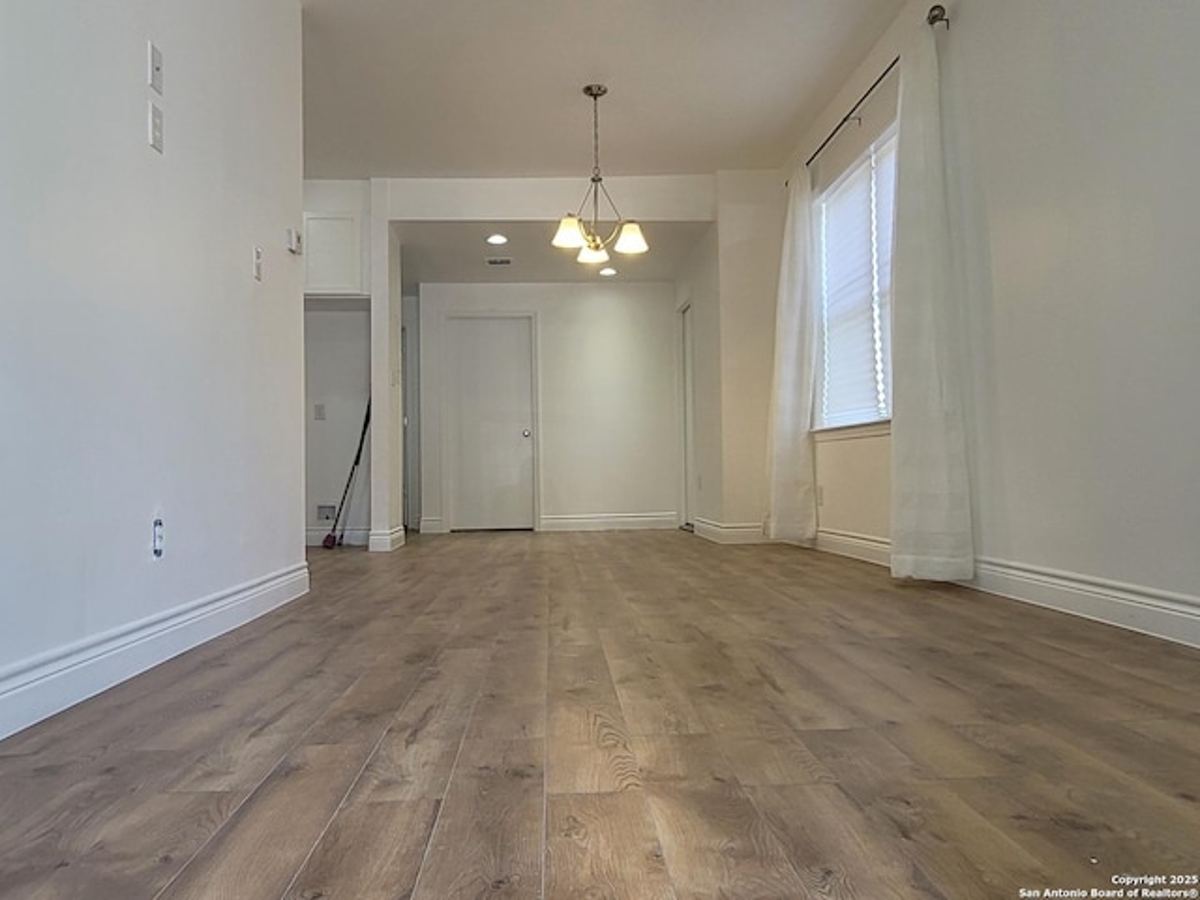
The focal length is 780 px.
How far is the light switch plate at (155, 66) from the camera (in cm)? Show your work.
Opposite edges: (156, 45), (156, 94)
Actual size ≈ 12.8 cm
Apparent size = 94 - 45 = 49 px
Distance = focal length × actual size / apparent size = 780 × 12.8 / 49 = 203.8 cm
